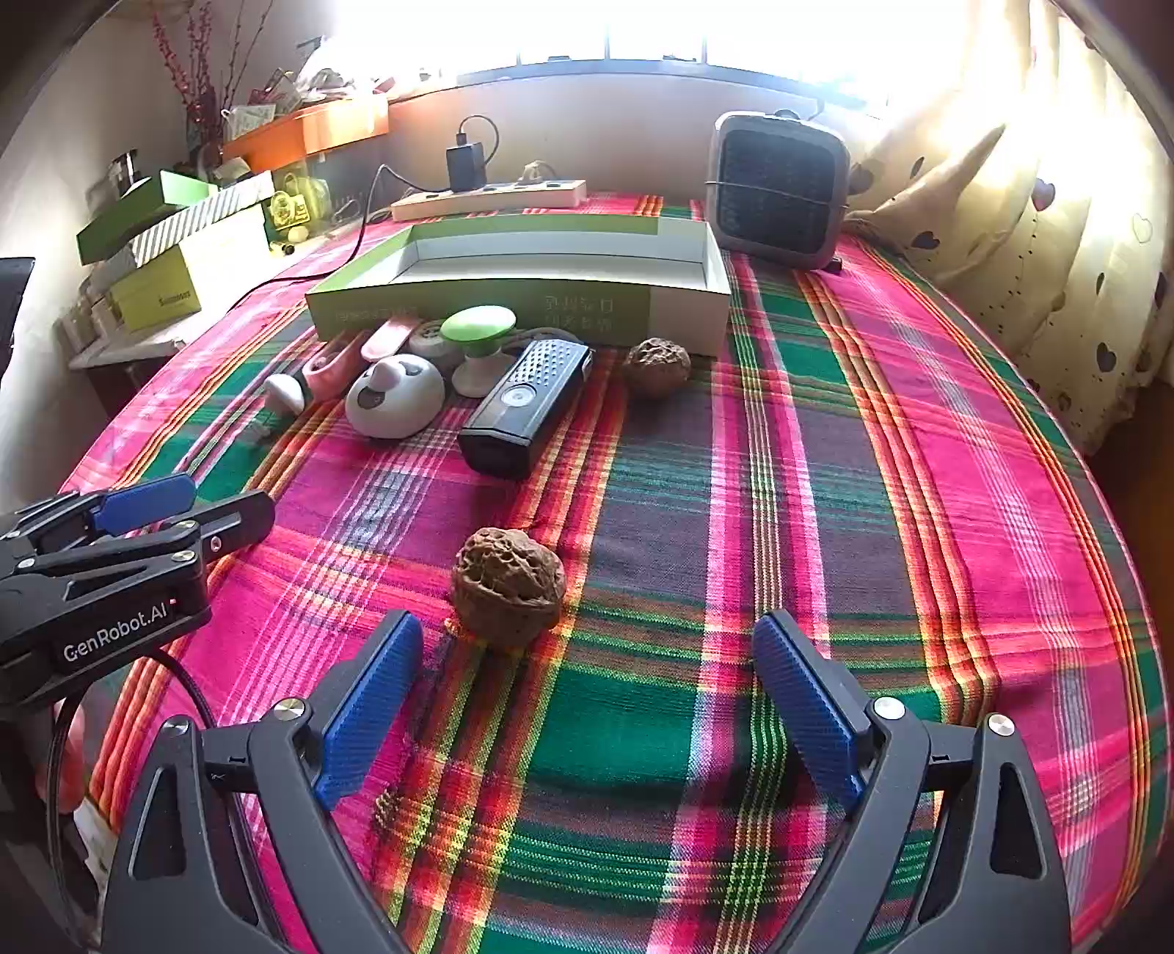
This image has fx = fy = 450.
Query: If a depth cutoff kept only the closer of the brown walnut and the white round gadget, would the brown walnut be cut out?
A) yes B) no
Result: B) no
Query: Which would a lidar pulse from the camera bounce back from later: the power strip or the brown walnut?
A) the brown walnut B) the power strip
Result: B) the power strip
